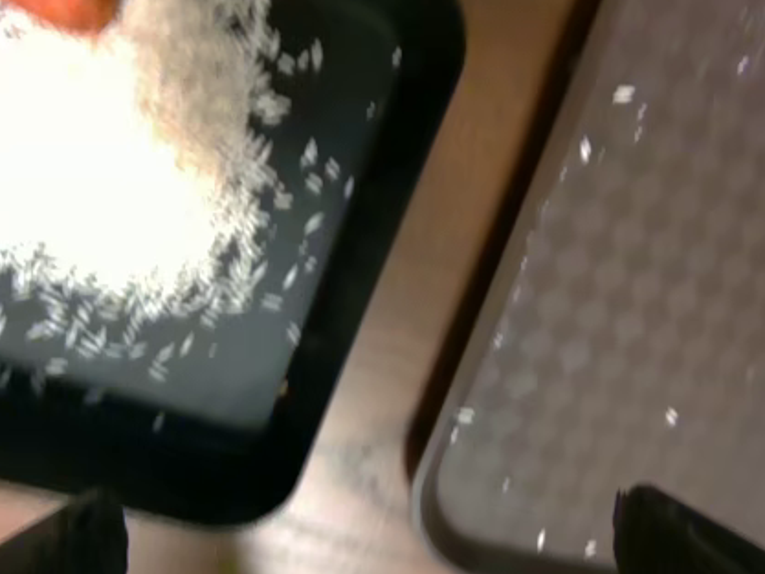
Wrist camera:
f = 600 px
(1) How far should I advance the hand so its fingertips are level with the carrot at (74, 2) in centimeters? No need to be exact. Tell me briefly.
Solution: 11 cm.
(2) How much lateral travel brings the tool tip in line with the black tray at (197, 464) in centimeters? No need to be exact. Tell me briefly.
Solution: 6 cm left, more or less.
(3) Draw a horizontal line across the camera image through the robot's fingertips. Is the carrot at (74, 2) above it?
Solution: Yes.
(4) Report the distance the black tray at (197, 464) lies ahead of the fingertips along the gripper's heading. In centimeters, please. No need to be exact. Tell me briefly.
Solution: It's 11 cm.
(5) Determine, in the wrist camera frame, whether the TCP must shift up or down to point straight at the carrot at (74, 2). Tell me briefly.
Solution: Move up in the image.
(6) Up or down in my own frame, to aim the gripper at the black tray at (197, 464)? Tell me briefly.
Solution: It's down.
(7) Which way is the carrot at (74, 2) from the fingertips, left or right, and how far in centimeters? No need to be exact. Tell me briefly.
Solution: Approximately 8 cm left.
